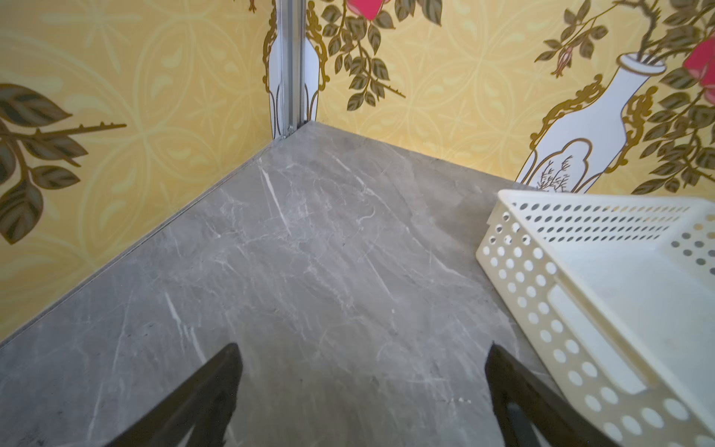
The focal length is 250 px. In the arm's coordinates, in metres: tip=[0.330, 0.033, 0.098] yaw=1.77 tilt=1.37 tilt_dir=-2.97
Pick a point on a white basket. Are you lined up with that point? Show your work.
White basket: pixel (599, 267)
Where the gripper would land, going straight down: (334, 435)
Gap right in the image ≈ 0.321 m
Gap up in the image ≈ 0.166 m
Image right, in the arm's axes = (cos(yaw), sin(yaw)) = (cos(1.77), sin(1.77)) = (-0.198, 0.980)
Image up, in the arm's axes = (-sin(yaw), cos(yaw)) = (-0.980, -0.198)
Move = gap right × image right + gap up × image up = 0.321 × (-0.198, 0.980) + 0.166 × (-0.980, -0.198) = (-0.226, 0.282) m
New position = tip + move = (0.330, 0.033) + (-0.226, 0.282) = (0.104, 0.315) m
Distance to move = √((-0.226)² + 0.282²) = 0.361 m
Lined up (within 0.02 m)? 0.361 ≥ 0.02, so no
